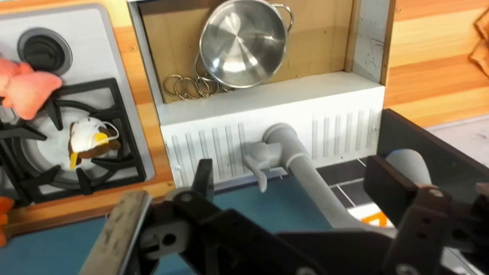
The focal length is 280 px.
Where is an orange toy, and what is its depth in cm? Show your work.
Position in the image: (28, 86)
Edges: (14, 109), (32, 68)
Span in the image = sqrt((32 - 14)^2 + (109 - 68)^2) = 45 px
Physical span ≈ 4.4 cm
Depth = focal length * physical span / span in the image = 280 * 4.4 / 45 = 27.4 cm
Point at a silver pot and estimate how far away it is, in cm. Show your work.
Position in the image: (245, 33)
Edges: (202, 31), (284, 53)
Span in the image = sqrt((284 - 202)^2 + (53 - 31)^2) = 85 px
Physical span ≈ 11.8 cm
Depth = focal length * physical span / span in the image = 280 * 11.8 / 85 = 38.9 cm
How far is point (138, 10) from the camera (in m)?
0.369
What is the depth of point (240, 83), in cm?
41.1
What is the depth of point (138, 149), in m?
0.354
